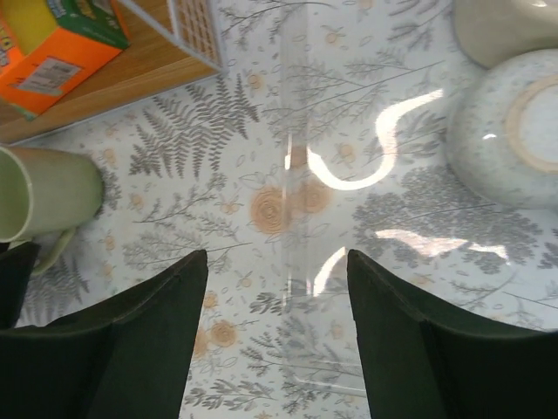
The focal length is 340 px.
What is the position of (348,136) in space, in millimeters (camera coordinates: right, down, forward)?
(60, -67, 299)

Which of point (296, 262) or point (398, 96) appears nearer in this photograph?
point (398, 96)

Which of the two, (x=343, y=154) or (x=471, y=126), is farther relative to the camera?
(x=343, y=154)

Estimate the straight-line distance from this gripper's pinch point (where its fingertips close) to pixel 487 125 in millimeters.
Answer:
148

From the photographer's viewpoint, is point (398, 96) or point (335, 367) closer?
point (398, 96)

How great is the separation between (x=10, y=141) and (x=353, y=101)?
0.393 metres

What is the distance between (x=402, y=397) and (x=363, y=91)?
0.850 ft

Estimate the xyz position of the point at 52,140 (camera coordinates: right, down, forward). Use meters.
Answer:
(-0.262, -0.085, 0.392)

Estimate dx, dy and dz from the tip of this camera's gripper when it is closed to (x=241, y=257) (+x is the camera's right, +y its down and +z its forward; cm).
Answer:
(-3.6, 2.4, 19.2)

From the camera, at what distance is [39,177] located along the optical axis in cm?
30.2

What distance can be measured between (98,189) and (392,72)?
31.7cm

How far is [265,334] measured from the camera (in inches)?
13.53

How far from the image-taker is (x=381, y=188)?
0.296 m

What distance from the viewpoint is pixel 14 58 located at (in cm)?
29.0

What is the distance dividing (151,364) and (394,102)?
0.270 metres

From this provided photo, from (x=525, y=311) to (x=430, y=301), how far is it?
9.91 inches

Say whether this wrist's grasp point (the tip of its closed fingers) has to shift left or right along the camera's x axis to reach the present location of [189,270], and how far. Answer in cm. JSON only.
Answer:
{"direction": "left", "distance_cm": 3.1}

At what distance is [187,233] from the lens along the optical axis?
1.166 feet

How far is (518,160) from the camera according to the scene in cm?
19.0

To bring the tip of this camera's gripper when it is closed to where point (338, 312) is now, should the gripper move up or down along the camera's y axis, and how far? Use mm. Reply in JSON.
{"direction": "down", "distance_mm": 74}

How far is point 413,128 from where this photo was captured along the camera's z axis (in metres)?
0.283

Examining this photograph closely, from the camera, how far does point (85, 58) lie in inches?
12.59

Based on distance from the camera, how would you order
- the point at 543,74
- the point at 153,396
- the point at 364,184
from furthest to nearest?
the point at 364,184 > the point at 543,74 > the point at 153,396

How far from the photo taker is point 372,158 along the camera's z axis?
0.968ft

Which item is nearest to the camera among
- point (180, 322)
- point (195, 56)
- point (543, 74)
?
point (180, 322)

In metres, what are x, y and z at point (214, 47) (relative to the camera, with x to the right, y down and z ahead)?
(-0.059, -0.150, 0.309)

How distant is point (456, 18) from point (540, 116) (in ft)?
0.398
